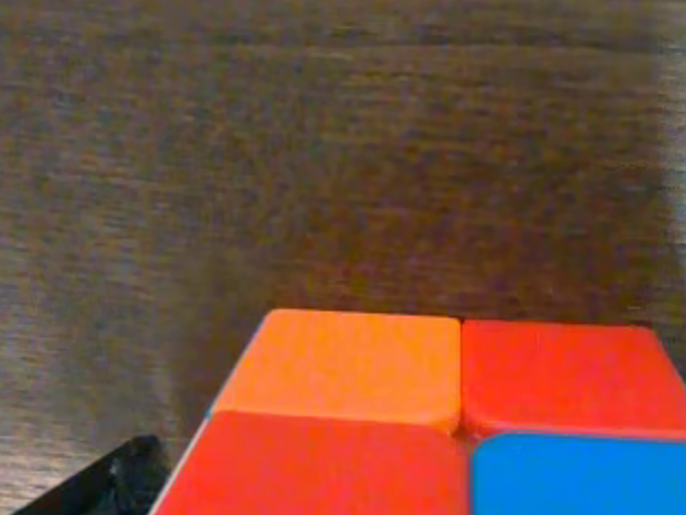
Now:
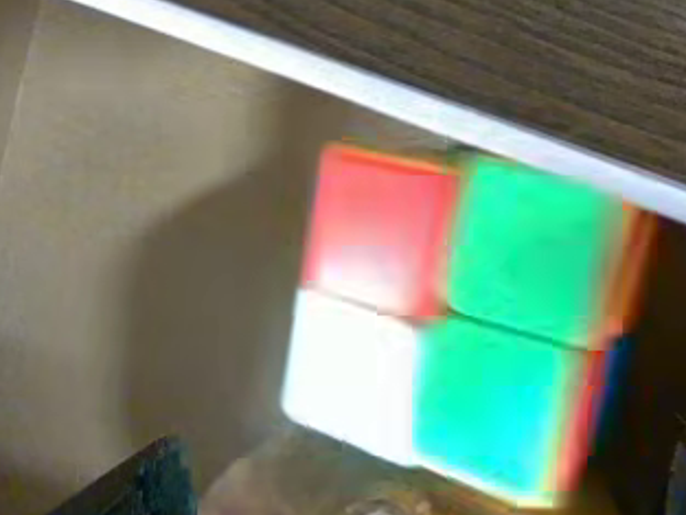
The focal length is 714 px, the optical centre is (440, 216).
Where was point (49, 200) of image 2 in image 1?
out of view
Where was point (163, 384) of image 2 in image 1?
out of view
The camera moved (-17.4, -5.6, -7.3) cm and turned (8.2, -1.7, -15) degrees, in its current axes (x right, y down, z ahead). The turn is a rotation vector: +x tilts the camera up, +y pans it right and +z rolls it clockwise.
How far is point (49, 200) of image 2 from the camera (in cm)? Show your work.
Same point in image 1: out of view, so can't triangulate
Depth by eye ~ 18.0 cm
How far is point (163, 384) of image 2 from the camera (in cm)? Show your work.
Same point in image 1: out of view, so can't triangulate
Depth by eye ~ 18.4 cm
